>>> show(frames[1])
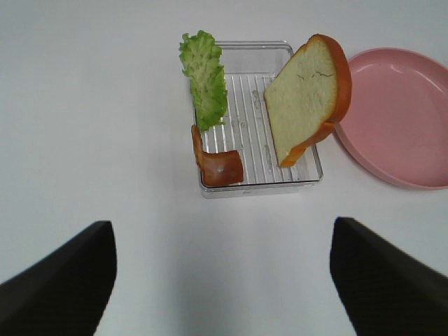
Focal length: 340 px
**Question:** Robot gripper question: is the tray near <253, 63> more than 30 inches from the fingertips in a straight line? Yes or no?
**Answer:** no

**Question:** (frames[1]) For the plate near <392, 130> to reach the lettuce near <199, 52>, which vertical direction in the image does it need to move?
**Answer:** up

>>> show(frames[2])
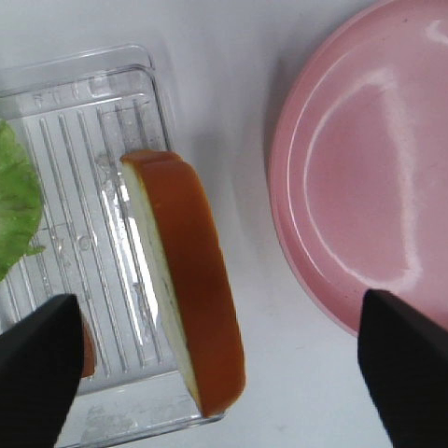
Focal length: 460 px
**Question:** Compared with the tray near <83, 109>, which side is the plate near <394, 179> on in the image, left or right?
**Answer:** right

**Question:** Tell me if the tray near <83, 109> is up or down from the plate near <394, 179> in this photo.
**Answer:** up

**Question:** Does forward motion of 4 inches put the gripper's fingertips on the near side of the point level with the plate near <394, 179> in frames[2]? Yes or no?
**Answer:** yes

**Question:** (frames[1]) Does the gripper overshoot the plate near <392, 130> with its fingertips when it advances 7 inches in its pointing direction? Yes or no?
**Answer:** no

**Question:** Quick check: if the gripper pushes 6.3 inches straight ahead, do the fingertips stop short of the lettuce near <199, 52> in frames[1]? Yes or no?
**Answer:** yes

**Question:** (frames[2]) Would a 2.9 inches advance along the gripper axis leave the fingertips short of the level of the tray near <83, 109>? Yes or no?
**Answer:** yes

